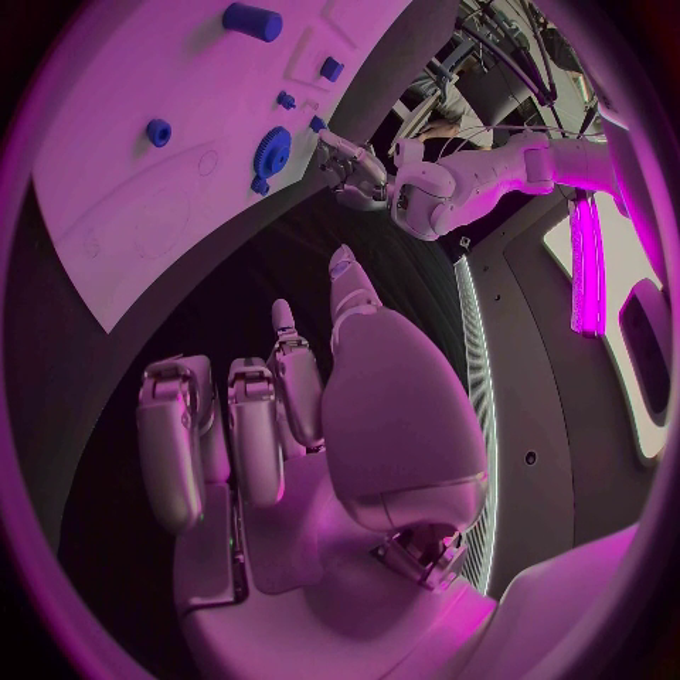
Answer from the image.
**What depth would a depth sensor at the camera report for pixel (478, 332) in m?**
Measured from the camera, pixel (478, 332) is 1.52 m away.

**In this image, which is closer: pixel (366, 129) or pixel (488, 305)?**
Depth-wise, of pixel (366, 129) and pixel (488, 305), the nearer is pixel (366, 129).

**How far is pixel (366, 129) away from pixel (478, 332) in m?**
Pixel (366, 129) and pixel (478, 332) are 1.73 m apart.

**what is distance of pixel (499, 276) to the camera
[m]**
The range from the camera to pixel (499, 276) is 1.58 m.

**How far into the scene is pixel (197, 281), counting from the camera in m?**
The estimated depth of pixel (197, 281) from the camera is 0.25 m.

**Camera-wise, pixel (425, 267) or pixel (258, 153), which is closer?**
Comparing how far pixel (425, 267) and pixel (258, 153) are from the camera, the nearer is pixel (258, 153).

